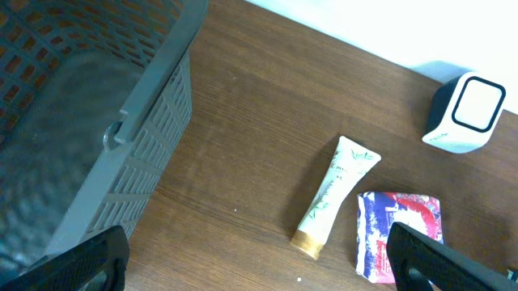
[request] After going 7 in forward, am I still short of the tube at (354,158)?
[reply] yes
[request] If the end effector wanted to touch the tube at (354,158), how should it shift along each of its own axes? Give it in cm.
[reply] right: 16.5, then down: 14.8, then forward: 33.0
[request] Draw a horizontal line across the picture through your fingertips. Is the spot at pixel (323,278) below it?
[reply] yes
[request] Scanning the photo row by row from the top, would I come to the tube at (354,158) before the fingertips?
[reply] yes
